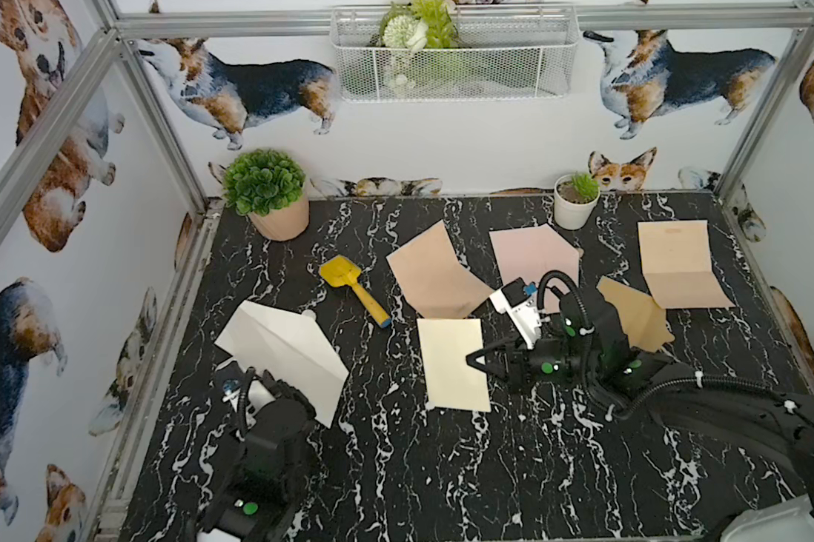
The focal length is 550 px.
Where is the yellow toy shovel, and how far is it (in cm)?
(340, 271), 108.9 cm
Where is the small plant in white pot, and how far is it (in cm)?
(576, 194), 113.1 cm
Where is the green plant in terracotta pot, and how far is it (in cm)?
(265, 186), 103.6 cm
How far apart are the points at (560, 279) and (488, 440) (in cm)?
35.6
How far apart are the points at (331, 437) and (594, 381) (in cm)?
45.0
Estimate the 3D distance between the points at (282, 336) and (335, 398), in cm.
13.8
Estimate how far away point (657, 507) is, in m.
0.830
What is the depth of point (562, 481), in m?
0.851
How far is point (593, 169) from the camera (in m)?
1.241
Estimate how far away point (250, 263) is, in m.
1.134
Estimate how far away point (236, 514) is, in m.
0.610
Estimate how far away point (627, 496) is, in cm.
84.0
